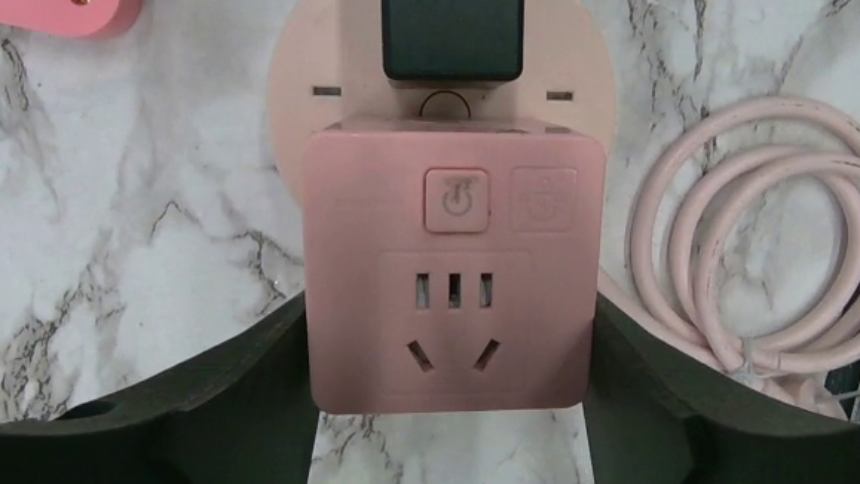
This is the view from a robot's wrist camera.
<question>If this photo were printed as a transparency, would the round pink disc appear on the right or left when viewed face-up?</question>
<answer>Right</answer>
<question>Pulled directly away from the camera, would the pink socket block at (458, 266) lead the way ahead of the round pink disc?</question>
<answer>No</answer>
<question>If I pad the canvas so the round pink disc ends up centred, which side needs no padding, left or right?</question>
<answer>Left</answer>
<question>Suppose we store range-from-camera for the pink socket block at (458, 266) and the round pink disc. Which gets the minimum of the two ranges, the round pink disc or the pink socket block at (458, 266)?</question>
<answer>The pink socket block</answer>
